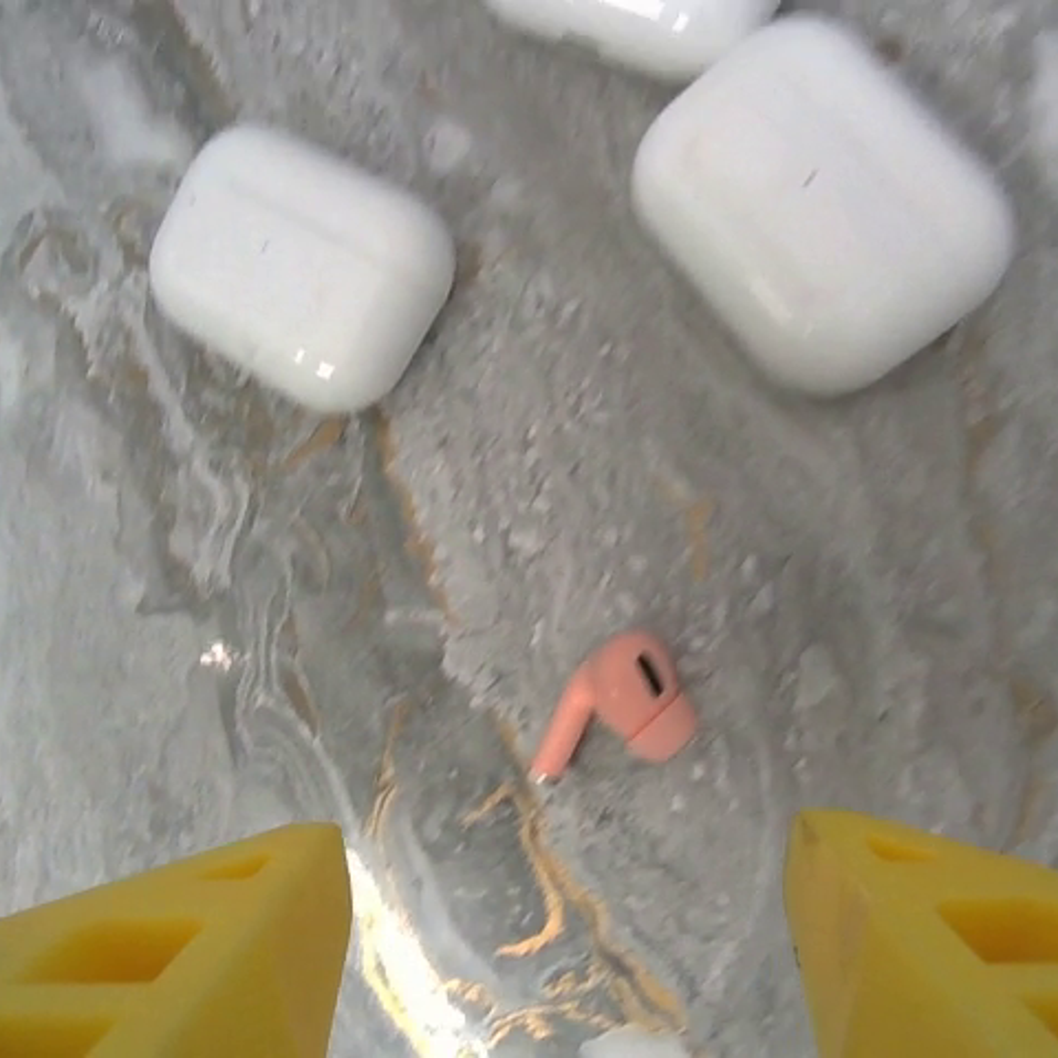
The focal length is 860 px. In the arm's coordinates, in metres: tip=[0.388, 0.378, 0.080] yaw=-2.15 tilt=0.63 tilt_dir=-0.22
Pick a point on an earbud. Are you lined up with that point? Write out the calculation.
Earbud: at (624, 684)
Where the gripper would land if lowered vertically: (648, 776)
Offset right in the image: about -0.002 m
Offset up in the image: about 0.016 m
Image right, in the arm's axes = (cos(yaw), sin(yaw)) = (cos(-2.15), sin(-2.15)) = (-0.547, -0.837)
Image up, in the arm's axes = (-sin(yaw), cos(yaw)) = (0.837, -0.547)
Move = offset right * image right + offset up * image up = -0.002 * (-0.547, -0.837) + 0.016 * (0.837, -0.547) = (0.014, -0.007) m
Goal = tip + move = (0.388, 0.378) + (0.014, -0.007) = (0.402, 0.371) m
Length of the move = sqrt(0.014^2 + (-0.007)^2) = 0.016 m
Lined up (within 0.02 m)? 0.016 < 0.02, so yes
